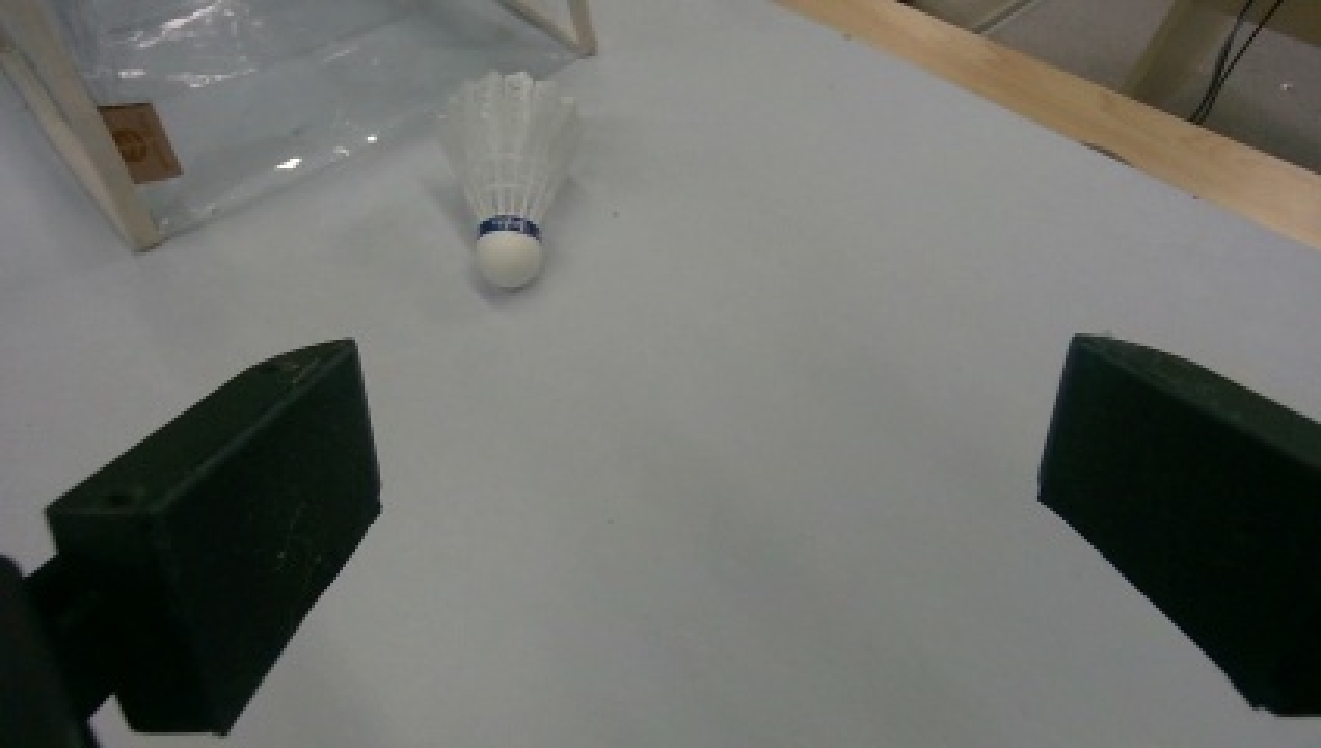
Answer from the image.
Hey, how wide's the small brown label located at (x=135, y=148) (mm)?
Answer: Just about 19 millimetres.
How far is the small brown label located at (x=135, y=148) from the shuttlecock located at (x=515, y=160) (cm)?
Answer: About 15.1 centimetres.
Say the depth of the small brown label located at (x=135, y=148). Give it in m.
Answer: Roughly 0.267 metres from the viewpoint.
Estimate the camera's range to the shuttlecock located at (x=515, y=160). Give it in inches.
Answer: It's 10.6 inches away.
